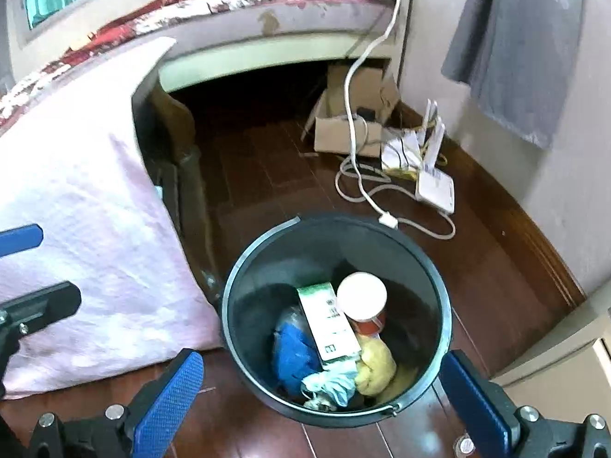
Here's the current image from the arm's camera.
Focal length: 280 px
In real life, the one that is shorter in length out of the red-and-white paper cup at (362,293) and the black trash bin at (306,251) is the red-and-white paper cup.
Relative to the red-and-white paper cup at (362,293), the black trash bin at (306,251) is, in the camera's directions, 8 cm left, 6 cm up and 0 cm back.
